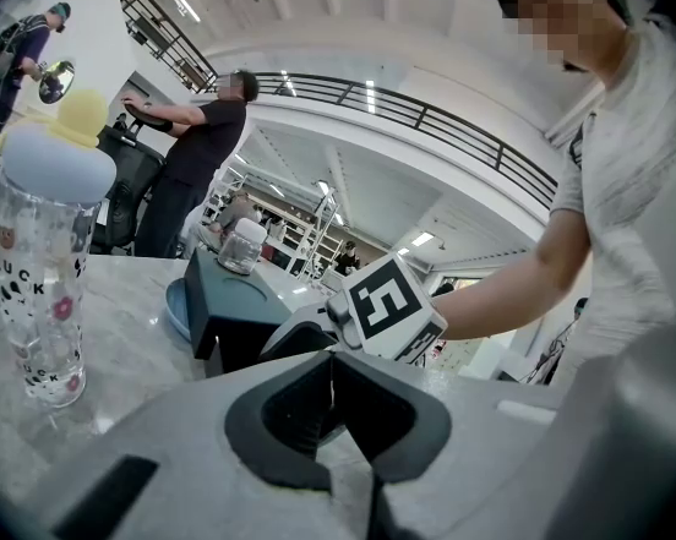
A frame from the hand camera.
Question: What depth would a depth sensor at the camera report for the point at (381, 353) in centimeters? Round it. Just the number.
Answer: 13

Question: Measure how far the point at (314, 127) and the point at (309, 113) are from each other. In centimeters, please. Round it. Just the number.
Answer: 34

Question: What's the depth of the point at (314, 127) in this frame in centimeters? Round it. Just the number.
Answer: 231

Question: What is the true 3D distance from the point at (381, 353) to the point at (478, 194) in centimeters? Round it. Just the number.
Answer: 273

